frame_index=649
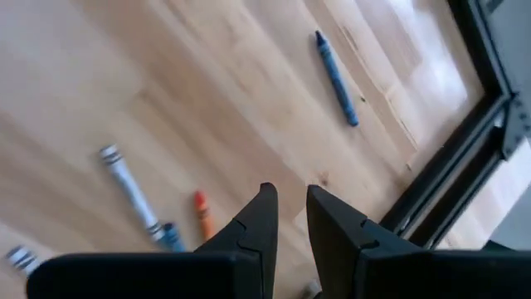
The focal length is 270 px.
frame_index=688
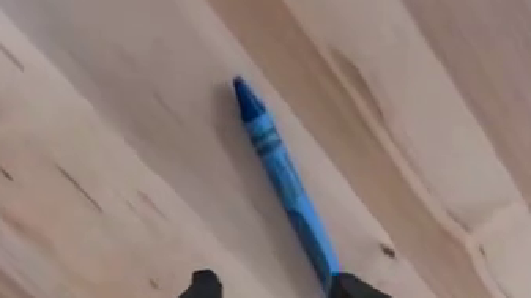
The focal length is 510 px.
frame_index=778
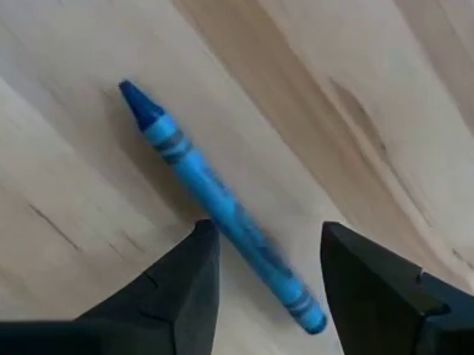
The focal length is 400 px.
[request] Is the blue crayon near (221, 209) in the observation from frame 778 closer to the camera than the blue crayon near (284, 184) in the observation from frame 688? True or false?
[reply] True
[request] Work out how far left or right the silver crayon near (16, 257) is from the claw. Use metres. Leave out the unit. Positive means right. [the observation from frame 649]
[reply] -0.180
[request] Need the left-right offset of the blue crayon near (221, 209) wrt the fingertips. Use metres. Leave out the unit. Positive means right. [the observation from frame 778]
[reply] -0.015
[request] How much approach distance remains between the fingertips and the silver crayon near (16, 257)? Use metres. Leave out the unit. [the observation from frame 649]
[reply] 0.045
